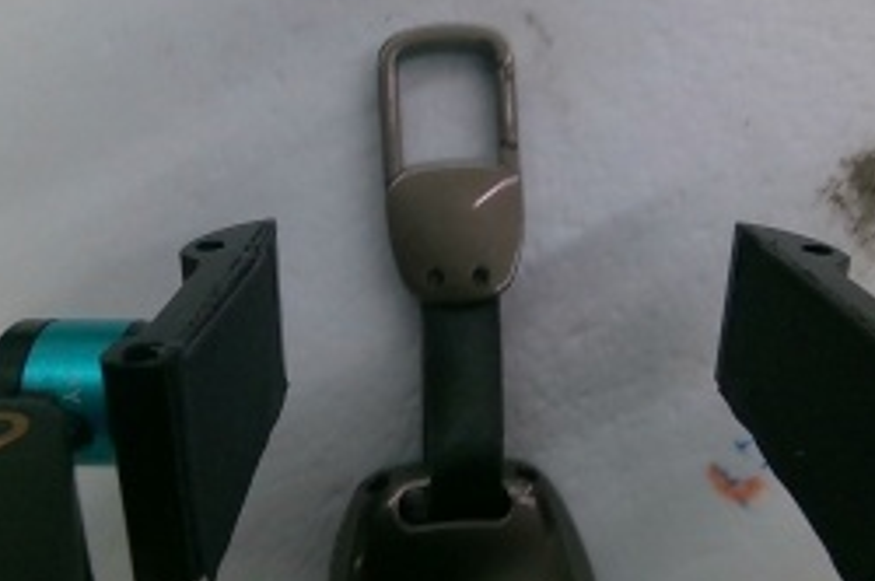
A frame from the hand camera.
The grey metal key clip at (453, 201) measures 20 mm across.
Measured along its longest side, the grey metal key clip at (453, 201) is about 44 mm.
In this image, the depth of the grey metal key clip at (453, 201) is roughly 116 mm.
